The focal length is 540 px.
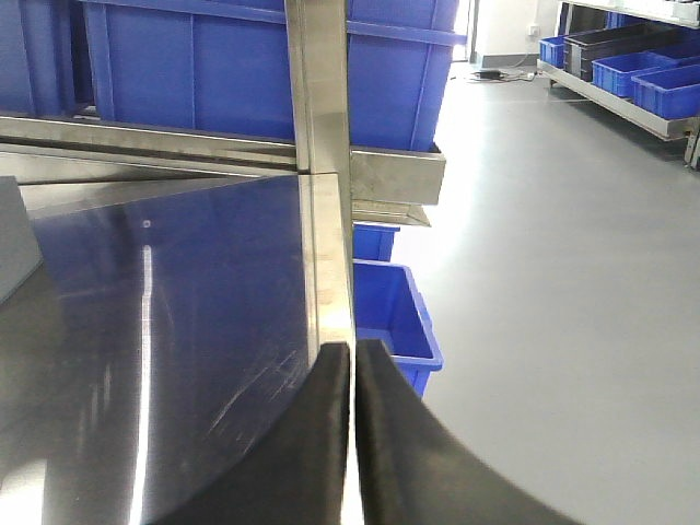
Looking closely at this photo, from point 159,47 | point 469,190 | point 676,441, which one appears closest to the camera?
point 159,47

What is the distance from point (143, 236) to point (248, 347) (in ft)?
0.673

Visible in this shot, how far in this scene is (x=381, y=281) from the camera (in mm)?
1231

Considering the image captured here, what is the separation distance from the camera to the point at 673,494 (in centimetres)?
111.6

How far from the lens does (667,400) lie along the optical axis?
1.350 m

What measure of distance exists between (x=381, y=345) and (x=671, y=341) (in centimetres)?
172.0

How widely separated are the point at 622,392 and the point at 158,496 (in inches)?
54.66

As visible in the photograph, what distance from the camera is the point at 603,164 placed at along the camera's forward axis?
2842mm

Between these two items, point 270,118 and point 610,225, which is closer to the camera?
point 270,118

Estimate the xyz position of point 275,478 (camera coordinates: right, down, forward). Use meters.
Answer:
(-0.009, 0.029, 0.068)

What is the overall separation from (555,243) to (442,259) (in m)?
0.466

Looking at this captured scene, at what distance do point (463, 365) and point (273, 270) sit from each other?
1134mm

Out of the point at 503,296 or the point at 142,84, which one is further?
the point at 503,296

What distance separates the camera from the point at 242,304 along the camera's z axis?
40.3 centimetres

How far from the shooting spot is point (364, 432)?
9.4 centimetres

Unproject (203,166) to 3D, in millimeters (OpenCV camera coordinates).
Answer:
(-173, -97, 652)

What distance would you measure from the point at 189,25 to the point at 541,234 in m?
1.806

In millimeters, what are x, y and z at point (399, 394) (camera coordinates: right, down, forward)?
(9, 25, 91)

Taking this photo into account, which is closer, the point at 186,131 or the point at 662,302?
the point at 186,131

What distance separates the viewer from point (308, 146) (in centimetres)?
63.0

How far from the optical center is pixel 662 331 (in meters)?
1.590

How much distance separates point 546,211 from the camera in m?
2.348

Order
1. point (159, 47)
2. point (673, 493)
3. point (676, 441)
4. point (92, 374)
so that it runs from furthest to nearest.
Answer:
point (676, 441)
point (673, 493)
point (159, 47)
point (92, 374)
